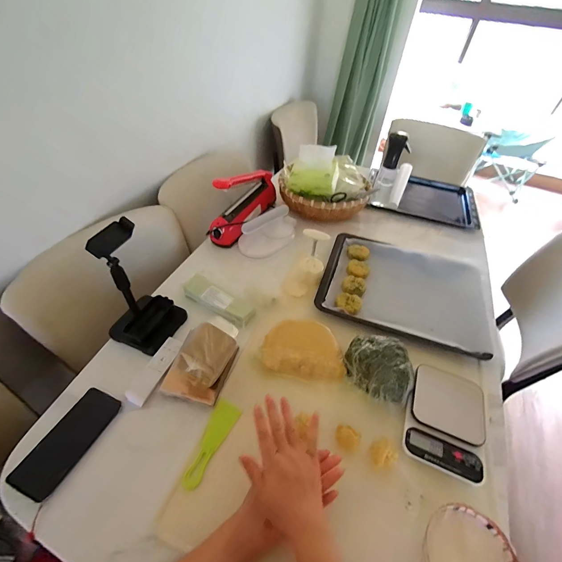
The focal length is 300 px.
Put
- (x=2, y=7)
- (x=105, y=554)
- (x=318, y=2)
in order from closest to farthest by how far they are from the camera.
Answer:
1. (x=105, y=554)
2. (x=2, y=7)
3. (x=318, y=2)

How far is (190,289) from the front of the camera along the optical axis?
0.71 metres

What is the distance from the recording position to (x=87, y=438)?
1.720 ft

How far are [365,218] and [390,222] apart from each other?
0.289 feet

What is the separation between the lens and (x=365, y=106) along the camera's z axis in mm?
1665

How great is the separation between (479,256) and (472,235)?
9.5 cm

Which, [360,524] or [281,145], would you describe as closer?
[360,524]

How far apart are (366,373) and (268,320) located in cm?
24.6

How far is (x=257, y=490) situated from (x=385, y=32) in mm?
1913

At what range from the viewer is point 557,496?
110.1 centimetres

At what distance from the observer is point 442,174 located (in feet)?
4.85

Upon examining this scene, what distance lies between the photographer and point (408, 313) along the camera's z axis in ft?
2.48

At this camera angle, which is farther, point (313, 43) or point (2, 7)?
point (313, 43)

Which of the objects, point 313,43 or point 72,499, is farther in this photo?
point 313,43

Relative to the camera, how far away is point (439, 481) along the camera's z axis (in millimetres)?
487

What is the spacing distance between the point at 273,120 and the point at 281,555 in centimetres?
151.0

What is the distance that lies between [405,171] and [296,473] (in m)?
1.14

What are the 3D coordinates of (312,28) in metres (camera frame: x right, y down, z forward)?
(0.174, -1.375, 1.613)

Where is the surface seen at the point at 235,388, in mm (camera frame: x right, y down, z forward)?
(-88, 206, 571)

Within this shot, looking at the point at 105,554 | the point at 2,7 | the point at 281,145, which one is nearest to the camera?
the point at 105,554

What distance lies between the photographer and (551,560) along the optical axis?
34.85 inches

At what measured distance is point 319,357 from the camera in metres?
0.59

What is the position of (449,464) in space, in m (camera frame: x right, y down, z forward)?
(0.278, 0.301, 0.489)
